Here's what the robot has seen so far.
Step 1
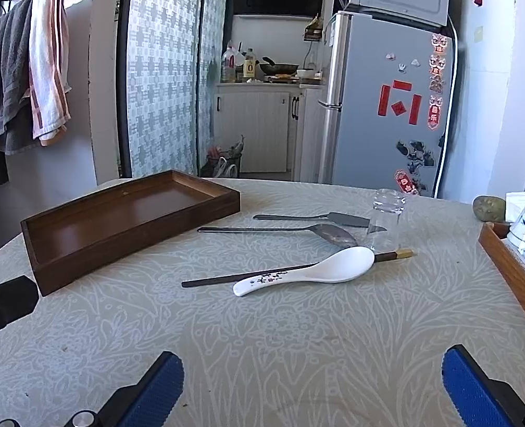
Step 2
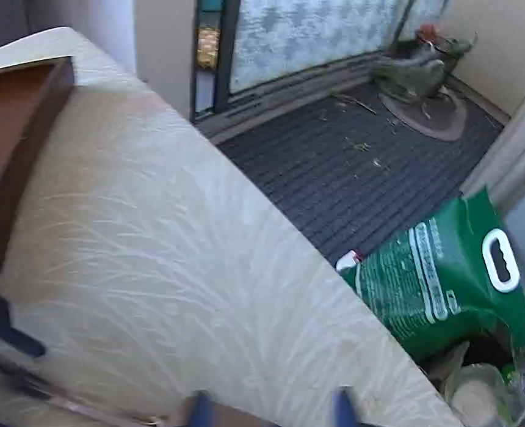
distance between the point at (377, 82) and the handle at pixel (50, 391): 1.592 m
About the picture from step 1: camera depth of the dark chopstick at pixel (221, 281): 0.287 m
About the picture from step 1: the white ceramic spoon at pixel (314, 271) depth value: 0.289 m
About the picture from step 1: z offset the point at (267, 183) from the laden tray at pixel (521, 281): 0.311 m
